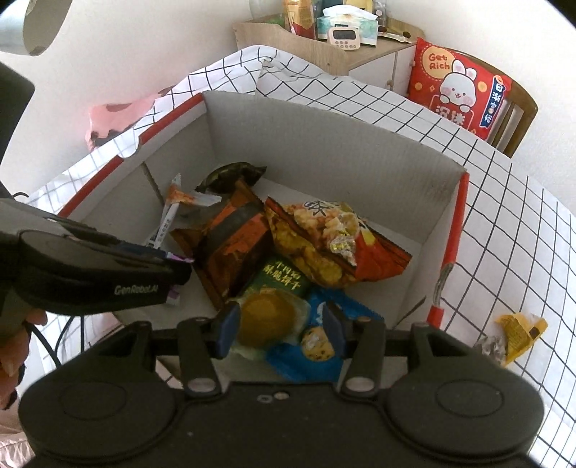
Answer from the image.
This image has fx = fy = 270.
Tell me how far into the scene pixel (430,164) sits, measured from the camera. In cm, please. Its depth is about 18.4 centimetres.
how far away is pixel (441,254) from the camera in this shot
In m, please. Estimated at 0.149 metres.
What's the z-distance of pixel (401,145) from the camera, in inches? That's 7.5 inches.
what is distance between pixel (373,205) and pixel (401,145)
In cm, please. Somewhere around 7.6 centimetres.
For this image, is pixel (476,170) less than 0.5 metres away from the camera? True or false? True.
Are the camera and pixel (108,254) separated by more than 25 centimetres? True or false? False.
